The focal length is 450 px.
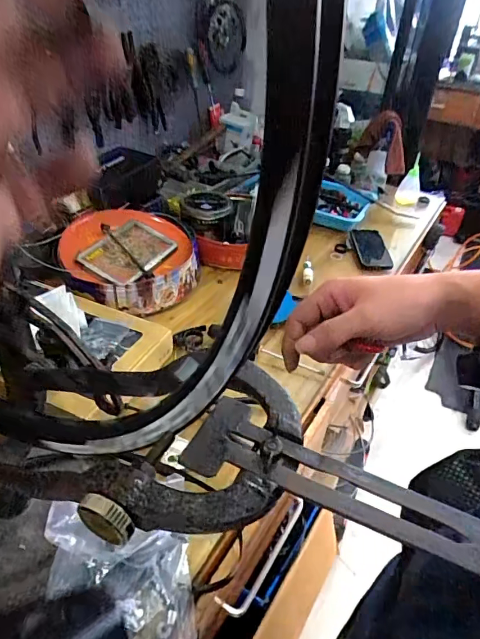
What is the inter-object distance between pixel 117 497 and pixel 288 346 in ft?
0.69

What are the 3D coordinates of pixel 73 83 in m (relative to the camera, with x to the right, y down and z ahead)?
(-0.340, -0.482, 0.908)

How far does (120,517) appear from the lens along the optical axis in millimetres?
202

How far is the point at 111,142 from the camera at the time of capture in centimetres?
108.2

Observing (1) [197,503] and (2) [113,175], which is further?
(2) [113,175]

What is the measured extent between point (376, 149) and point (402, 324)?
1.36 metres

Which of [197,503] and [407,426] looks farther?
[407,426]

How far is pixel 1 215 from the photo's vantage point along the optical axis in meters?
0.85

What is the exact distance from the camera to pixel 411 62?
71.03 inches

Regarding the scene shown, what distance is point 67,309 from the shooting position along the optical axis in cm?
72.3

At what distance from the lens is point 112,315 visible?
77.6cm

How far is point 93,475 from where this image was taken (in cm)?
22.2

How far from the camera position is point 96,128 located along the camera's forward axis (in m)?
1.03

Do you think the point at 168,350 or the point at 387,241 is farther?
the point at 387,241

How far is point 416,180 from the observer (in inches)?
57.66

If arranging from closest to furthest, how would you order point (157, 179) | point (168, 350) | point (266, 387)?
point (266, 387) → point (168, 350) → point (157, 179)

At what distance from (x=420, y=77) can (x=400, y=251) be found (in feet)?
3.66

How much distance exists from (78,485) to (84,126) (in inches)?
38.60

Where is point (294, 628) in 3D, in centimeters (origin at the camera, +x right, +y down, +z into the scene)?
(8.7, 49.6, 71.6)

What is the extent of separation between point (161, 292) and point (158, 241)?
16.6cm

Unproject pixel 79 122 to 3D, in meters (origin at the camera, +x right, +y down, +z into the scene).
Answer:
(-0.357, -0.438, 0.990)

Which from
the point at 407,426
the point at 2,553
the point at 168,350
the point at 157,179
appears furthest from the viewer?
the point at 407,426

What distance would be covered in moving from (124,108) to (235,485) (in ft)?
3.52
